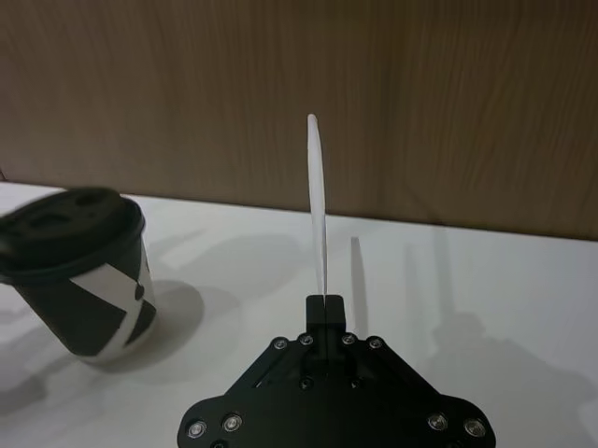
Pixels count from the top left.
How far from the camera would you say the surface at (342, 18) is?
a: 17.2 centimetres
b: 10.3 centimetres
c: 28.7 centimetres
c
Give me the range from the camera to the surface at (452, 340).
a: 23.1 centimetres
b: 15.4 centimetres
a
Now find how far the surface at (435, 242) is from the surface at (432, 271).
a: 1.2 centimetres
b: 2.0 centimetres
c: 3.5 centimetres
d: 0.7 centimetres
c
Camera distance of the surface at (432, 271)?
a: 11.8 centimetres
b: 18.1 centimetres
c: 7.7 centimetres
d: 27.8 centimetres
d
Give the depth of the surface at (342, 76) relative to the camera.
a: 31.1 centimetres
b: 7.8 centimetres
c: 19.6 centimetres
d: 12.4 centimetres
a
